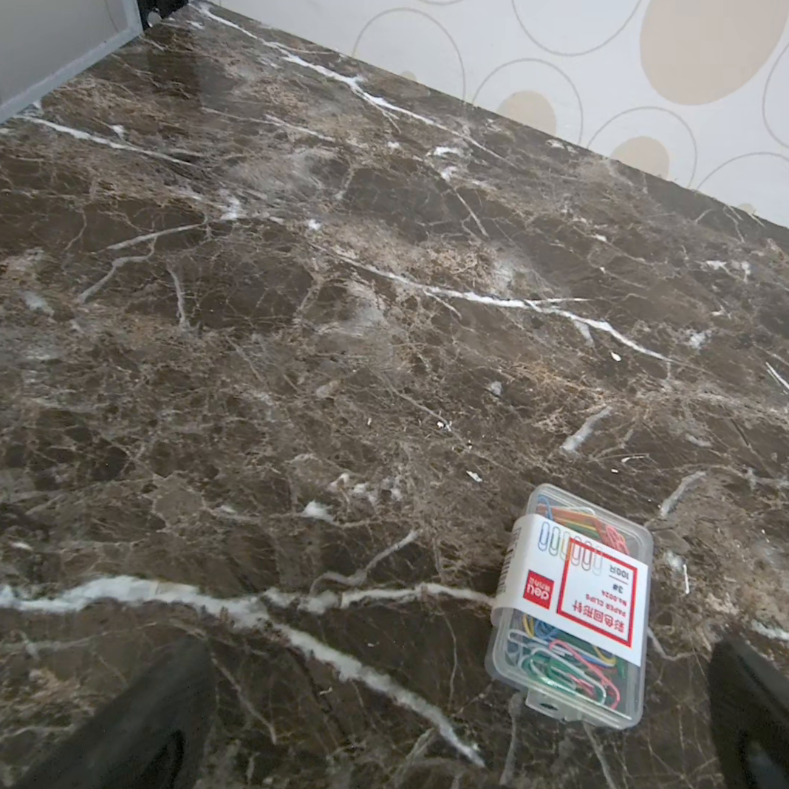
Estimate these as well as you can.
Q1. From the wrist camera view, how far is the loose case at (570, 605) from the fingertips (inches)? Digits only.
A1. 3.6

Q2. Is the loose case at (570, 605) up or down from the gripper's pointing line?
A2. down

